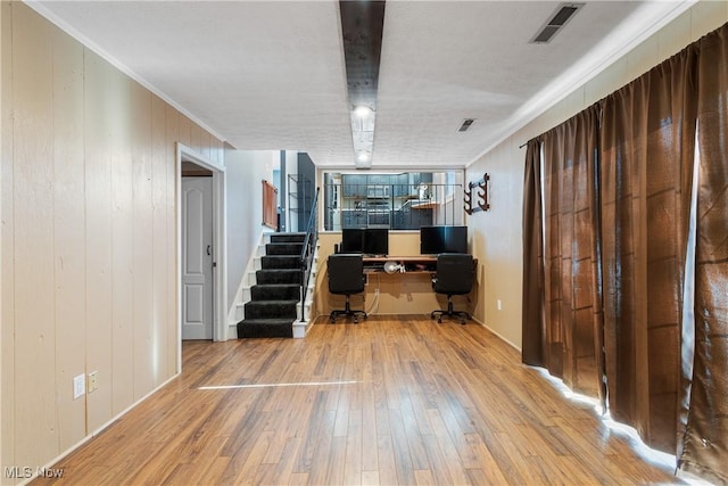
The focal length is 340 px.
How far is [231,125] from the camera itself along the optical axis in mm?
3621

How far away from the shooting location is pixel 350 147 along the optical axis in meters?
4.48

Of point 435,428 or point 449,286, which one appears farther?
point 449,286

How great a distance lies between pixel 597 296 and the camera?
2246 millimetres

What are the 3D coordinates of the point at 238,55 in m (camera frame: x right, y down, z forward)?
(-0.83, -1.24, 2.22)

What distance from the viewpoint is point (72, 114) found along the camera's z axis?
77.3 inches

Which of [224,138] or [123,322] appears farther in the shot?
[224,138]

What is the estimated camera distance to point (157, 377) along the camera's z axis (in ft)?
9.10

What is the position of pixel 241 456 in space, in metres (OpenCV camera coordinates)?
(-0.68, 1.19, 1.87)

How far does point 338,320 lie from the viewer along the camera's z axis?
528 cm

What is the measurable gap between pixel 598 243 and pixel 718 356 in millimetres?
938

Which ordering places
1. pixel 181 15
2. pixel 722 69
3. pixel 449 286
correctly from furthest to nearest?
1. pixel 449 286
2. pixel 181 15
3. pixel 722 69

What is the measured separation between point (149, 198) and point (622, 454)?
11.7ft

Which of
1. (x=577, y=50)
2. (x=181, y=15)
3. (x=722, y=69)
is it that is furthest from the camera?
(x=577, y=50)

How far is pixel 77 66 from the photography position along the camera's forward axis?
201 centimetres

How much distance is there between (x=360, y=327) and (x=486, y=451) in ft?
10.0

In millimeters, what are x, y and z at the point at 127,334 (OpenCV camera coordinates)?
(-1692, 652, 2412)

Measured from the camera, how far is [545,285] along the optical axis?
292cm

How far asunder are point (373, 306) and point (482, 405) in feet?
10.6

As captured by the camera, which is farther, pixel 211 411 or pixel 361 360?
pixel 361 360

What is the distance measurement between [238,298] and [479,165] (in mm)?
3930

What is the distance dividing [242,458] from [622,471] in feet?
6.55

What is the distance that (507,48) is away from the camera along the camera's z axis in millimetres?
2166
